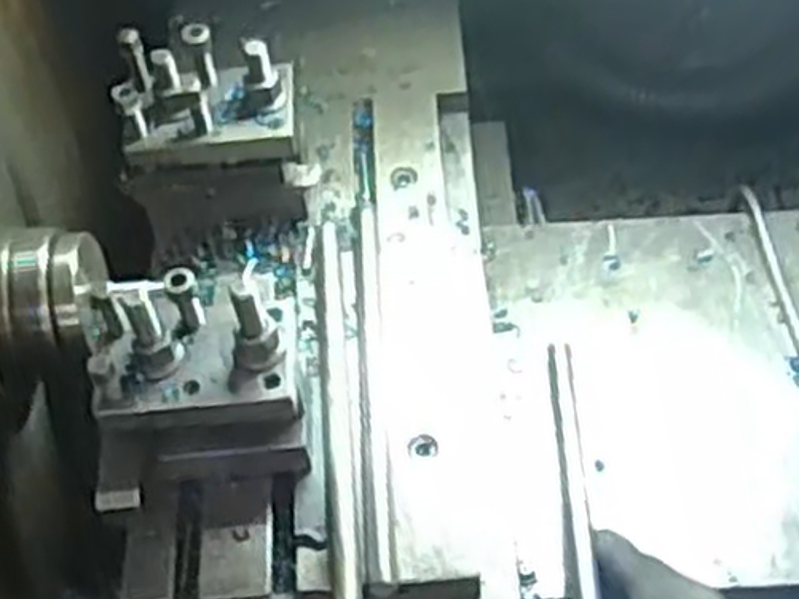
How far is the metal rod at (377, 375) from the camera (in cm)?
63.5
